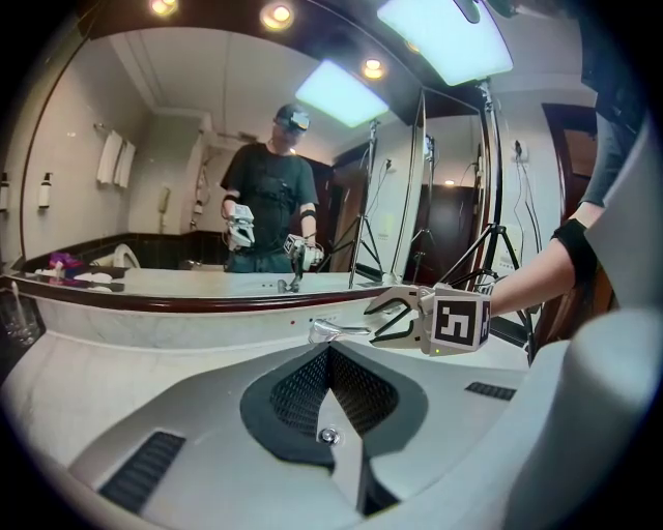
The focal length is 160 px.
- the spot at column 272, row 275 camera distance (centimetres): 88.8
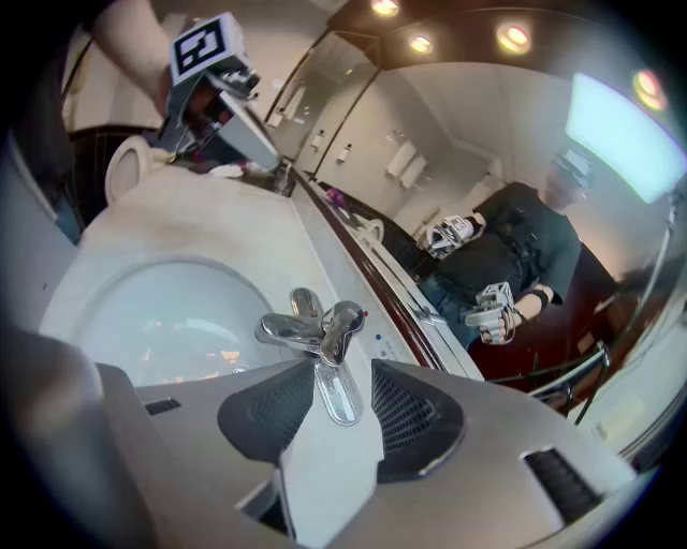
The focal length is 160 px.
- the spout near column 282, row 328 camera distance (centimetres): 16.8
